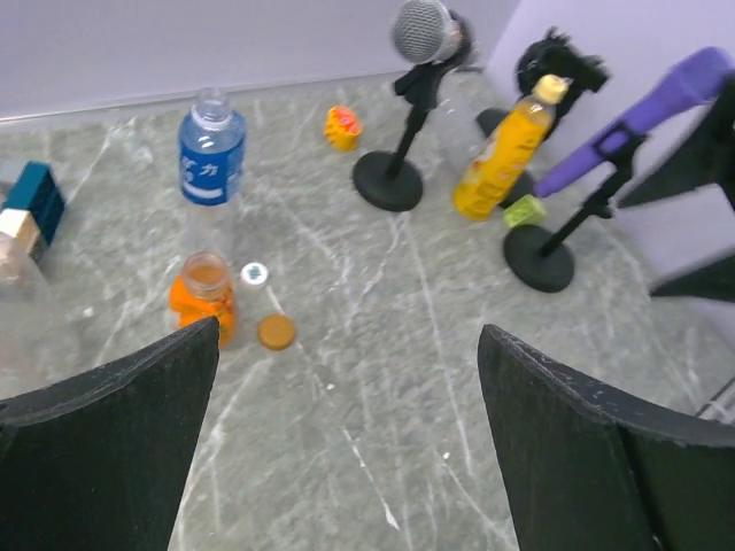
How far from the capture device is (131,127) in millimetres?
592

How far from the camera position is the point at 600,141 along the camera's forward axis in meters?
0.511

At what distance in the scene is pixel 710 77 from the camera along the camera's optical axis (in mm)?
419

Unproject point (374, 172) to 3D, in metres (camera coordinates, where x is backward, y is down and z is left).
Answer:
(-0.648, -0.152, -0.013)

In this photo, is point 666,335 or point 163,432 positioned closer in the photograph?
point 163,432

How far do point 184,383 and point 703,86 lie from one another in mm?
522

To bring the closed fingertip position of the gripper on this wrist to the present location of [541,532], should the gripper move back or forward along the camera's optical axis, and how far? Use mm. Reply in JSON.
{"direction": "back", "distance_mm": 55}

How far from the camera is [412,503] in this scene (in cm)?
44.0

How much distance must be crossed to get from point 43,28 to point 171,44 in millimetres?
139

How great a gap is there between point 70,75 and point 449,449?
631mm

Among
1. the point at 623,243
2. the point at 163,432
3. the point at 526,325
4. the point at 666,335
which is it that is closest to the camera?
the point at 163,432

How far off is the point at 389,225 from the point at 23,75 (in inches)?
18.73

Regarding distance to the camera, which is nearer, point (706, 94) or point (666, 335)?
point (706, 94)

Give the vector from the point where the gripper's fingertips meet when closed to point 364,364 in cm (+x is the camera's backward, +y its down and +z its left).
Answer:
(-35.5, 7.9, -0.4)

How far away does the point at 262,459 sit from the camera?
1.391 feet

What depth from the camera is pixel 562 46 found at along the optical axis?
561mm

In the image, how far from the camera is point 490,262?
0.640m

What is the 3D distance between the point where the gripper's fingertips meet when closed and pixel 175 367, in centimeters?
5.5

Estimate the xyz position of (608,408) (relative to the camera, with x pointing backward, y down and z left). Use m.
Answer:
(-0.079, 0.023, -0.043)

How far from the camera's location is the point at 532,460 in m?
0.100

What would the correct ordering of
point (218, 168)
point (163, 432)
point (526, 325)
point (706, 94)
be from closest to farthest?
point (163, 432)
point (218, 168)
point (706, 94)
point (526, 325)

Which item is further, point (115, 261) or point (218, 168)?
point (115, 261)

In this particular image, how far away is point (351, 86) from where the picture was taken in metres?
0.770

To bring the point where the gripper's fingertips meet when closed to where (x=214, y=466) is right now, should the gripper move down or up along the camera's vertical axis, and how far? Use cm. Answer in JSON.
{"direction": "down", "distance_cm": 15.5}

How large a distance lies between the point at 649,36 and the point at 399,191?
1.484ft

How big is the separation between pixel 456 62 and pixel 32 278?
45.6cm

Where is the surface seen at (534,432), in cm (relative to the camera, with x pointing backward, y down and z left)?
(-9.8, 3.4, -3.7)
